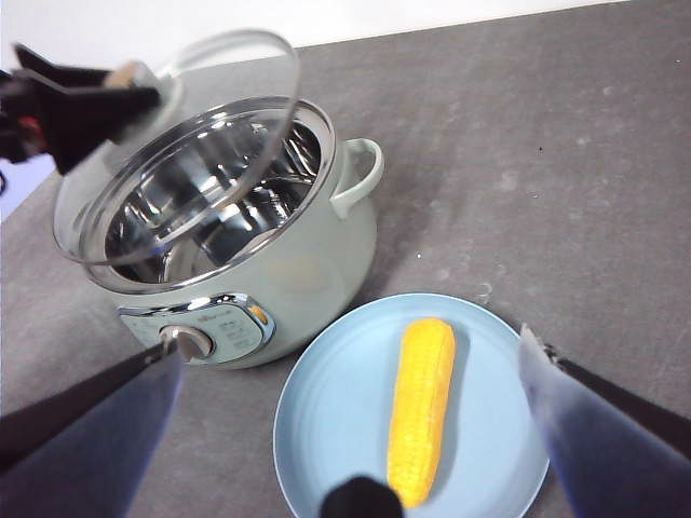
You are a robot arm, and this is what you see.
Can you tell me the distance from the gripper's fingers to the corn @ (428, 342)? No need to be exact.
23 cm.
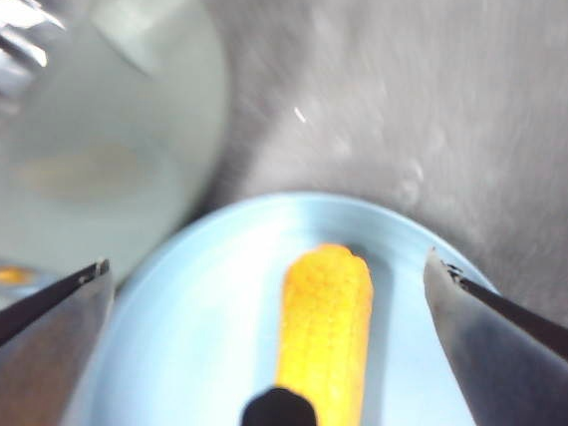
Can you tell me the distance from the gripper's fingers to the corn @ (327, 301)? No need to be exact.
6 cm.
